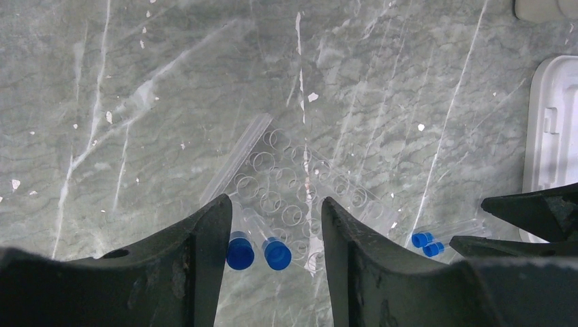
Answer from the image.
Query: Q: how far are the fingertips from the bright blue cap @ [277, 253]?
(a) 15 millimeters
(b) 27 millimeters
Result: b
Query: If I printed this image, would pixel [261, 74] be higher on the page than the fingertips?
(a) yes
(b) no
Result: a
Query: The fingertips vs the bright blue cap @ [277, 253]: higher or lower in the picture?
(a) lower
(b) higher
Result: b
